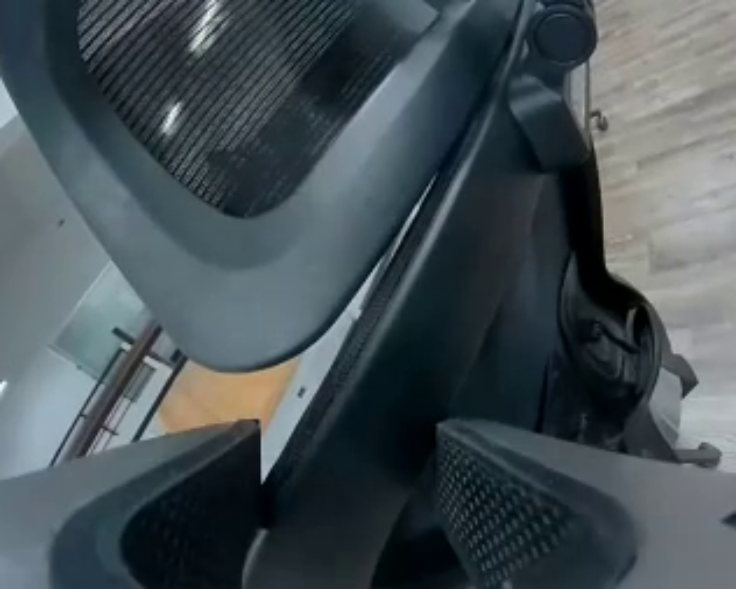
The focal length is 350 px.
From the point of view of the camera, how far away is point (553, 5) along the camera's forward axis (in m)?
0.234

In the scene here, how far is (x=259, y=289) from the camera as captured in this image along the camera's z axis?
0.490 ft

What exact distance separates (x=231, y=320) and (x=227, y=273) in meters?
0.024

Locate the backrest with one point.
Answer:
(222, 57)

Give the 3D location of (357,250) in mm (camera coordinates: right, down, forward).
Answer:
(-5, -23, 183)

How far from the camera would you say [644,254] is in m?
1.093

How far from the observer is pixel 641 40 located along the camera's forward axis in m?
1.585

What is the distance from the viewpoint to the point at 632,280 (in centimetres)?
108.4

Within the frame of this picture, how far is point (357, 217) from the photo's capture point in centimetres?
18.4

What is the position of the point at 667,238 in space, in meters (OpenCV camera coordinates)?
(1.071, -0.170, 1.051)

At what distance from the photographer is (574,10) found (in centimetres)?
22.7

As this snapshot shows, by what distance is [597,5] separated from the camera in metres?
2.185
